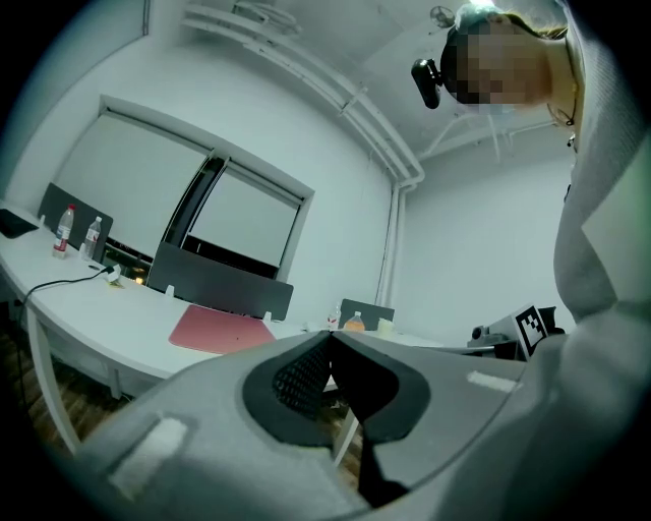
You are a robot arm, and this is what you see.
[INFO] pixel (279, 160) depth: 0.99 m
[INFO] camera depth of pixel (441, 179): 1.67 m
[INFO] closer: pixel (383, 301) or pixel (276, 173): Pixel (276, 173)
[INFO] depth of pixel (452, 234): 1.42 m
